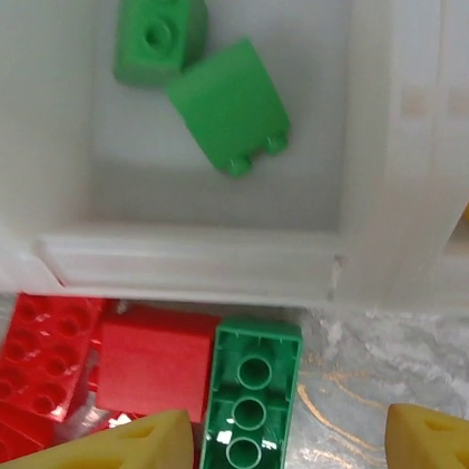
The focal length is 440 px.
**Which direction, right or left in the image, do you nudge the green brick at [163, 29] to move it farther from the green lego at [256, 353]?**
left

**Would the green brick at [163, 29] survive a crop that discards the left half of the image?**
no

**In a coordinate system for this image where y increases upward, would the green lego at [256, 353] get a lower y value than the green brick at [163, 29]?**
yes

